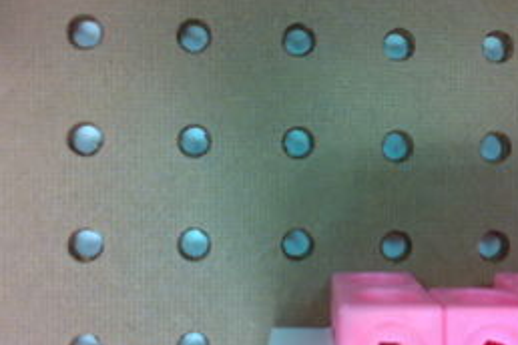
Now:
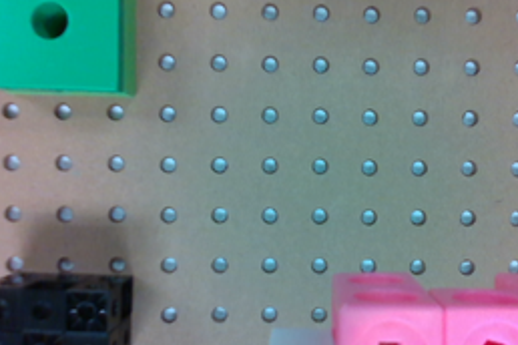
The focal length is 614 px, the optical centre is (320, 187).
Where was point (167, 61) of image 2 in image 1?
out of view
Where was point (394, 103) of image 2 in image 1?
[447, 16]
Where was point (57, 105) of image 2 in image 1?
out of view
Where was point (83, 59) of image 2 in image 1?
out of view
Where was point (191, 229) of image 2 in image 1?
[25, 275]
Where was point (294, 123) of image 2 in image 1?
[244, 53]
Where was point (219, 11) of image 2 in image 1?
out of view
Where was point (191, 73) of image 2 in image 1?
out of view
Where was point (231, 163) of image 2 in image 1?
[112, 135]
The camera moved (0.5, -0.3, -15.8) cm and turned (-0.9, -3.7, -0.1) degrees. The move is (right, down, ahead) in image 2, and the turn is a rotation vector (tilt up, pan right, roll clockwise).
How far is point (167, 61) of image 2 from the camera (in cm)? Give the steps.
Match in image 1: out of view, so can't triangulate
Depth by eye ≈ 30.6 cm
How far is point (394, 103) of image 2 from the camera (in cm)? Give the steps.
Match in image 1: (447, 16)
Lens distortion: small
With the camera's turn undone = (447, 16) rotated by (0.9, 3.7, 0.1) degrees = (490, 3)
Shift in y = 3 - 103 = -100 px
Pixels from centre = 3 - 187 = -184 px
Depth = (focal length · move down - pixels from centre · move ahead) / shift = (614 · (-0.3) - (-184) · (-15.8)) / (-100) = (-184.2 - 2907.2) / (-100) = -3091.4 / (-100) = 30.9 cm
